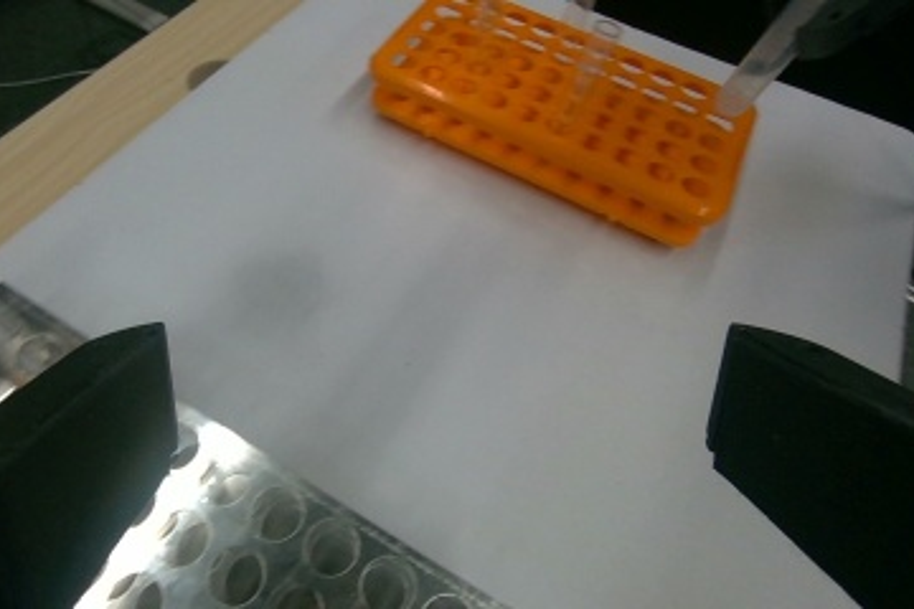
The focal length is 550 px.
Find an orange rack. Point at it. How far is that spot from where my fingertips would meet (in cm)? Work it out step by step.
Where the fingertips would meet: pixel (438, 341), depth ≈ 11.4 cm
Orange rack: pixel (635, 158), depth ≈ 33.9 cm
Ahead = object depth - fingertip depth = 33.9 - 11.4 = 22.5 cm
Right of the fingertips ≈ 14.2 cm
Down from the fingertips ≈ -9.8 cm
Total distance = √(ahead² + right² + down²) = √(22.5² + 14.2² + (-9.8)²) = 28.4 cm
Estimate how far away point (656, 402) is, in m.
0.310
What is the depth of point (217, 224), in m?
0.348
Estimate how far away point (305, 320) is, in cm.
31.9
